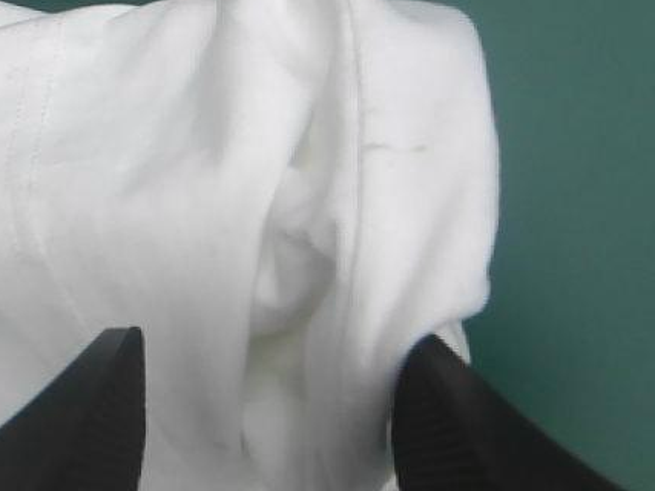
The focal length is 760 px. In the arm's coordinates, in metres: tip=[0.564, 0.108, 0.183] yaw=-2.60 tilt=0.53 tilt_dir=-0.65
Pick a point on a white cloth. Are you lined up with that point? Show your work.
White cloth: pixel (247, 171)
Where the gripper would land: (332, 340)
Error right in the image ~ -0.004 m
Error up in the image ~ 0.035 m
Image right, in the arm's axes = (cos(yaw), sin(yaw)) = (cos(-2.60), sin(-2.60)) = (-0.857, -0.516)
Image up, in the arm's axes = (-sin(yaw), cos(yaw)) = (0.516, -0.857)
Move = error right * image right + error up * image up = -0.004 * (-0.857, -0.516) + 0.035 * (0.516, -0.857) = (0.021, -0.028) m
Goal = tip + move = (0.564, 0.108) + (0.021, -0.028) = (0.585, 0.080) m
Distance to move = sqrt(0.021**2 + (-0.028)**2) = 0.035 m
Lined up (within 0.02 m)? 0.035 >= 0.02, so no
